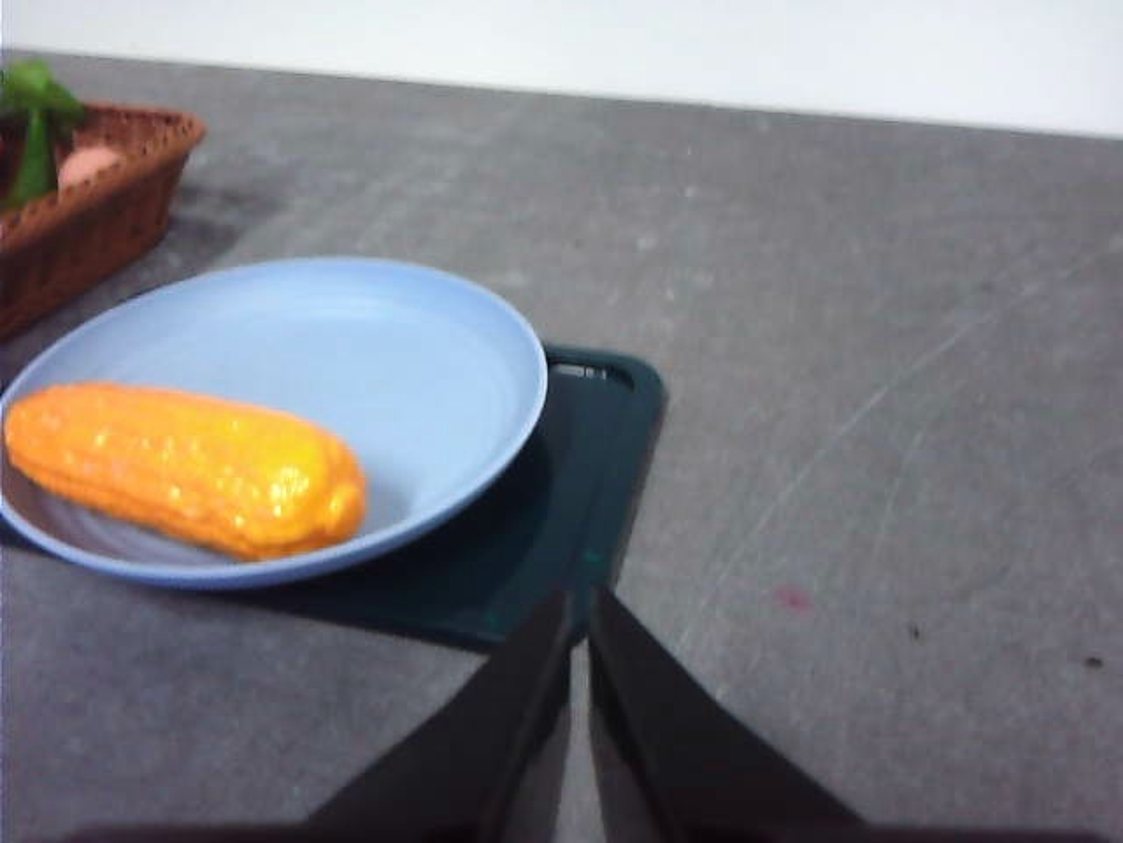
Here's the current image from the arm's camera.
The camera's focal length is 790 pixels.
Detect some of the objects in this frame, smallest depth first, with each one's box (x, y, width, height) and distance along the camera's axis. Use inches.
- yellow toy corn: [4, 383, 361, 177], 9.2 in
- dark green tray: [221, 346, 444, 304], 11.2 in
- light blue plate: [0, 258, 547, 332], 13.5 in
- brown wicker basket: [0, 104, 205, 233], 14.5 in
- green toy vegetable: [0, 60, 82, 149], 17.5 in

